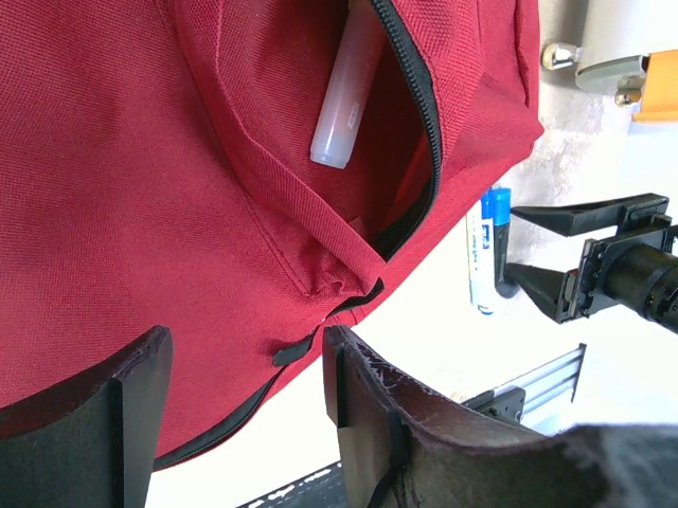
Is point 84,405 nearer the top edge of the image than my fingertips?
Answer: no
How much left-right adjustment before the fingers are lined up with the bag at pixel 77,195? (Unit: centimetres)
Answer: 7.4 cm left
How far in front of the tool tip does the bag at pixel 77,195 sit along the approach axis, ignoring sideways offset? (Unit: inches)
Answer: 2.5 in
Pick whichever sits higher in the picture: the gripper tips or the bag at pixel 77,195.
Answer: the bag at pixel 77,195
